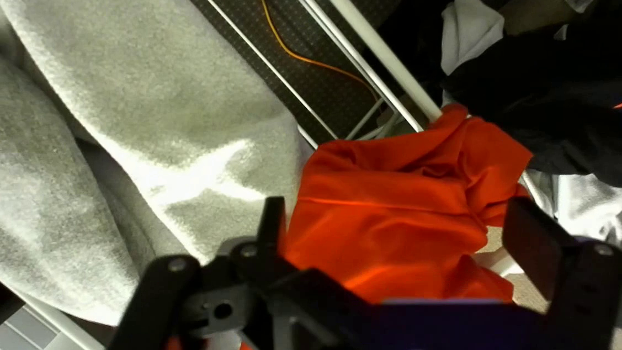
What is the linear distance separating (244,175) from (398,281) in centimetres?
12.3

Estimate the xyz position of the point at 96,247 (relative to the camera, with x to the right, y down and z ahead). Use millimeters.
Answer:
(-139, 47, 267)

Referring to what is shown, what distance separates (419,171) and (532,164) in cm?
41.0

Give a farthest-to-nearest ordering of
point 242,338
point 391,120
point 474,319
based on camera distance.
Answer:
point 391,120 > point 242,338 > point 474,319

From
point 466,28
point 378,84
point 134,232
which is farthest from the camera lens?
point 466,28

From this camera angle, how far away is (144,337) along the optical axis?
0.084 m

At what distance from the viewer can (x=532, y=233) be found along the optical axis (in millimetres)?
138

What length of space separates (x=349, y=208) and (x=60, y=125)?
185mm

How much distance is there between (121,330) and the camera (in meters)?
0.086

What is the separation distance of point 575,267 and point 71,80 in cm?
26.4

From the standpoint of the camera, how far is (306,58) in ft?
4.068

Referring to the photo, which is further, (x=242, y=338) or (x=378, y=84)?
(x=378, y=84)

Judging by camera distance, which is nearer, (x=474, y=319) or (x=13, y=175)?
(x=474, y=319)

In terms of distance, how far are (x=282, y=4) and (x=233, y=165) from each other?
1056mm

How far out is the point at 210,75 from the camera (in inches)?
10.56

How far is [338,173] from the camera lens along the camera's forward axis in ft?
0.821

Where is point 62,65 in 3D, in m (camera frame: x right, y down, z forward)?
(-0.145, -0.064, 0.239)

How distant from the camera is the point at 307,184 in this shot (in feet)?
0.835

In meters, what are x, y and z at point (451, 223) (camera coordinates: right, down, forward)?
(0.088, 0.030, 0.250)

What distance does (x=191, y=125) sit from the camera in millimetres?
267

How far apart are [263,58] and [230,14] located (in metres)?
0.159

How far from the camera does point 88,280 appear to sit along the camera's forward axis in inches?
10.85

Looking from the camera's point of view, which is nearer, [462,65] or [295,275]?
[295,275]
